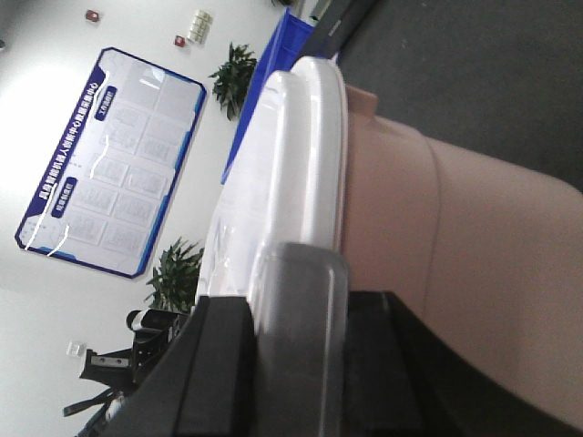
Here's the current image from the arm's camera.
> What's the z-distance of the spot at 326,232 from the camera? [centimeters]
roughly 11.6 cm
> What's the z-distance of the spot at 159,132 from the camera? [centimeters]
roughly 339.0 cm
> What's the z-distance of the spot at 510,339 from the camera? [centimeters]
roughly 14.7 cm
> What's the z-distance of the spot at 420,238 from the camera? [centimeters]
roughly 14.2 cm
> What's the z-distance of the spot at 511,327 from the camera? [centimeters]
roughly 14.8 cm
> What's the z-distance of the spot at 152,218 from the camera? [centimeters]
roughly 329.0 cm
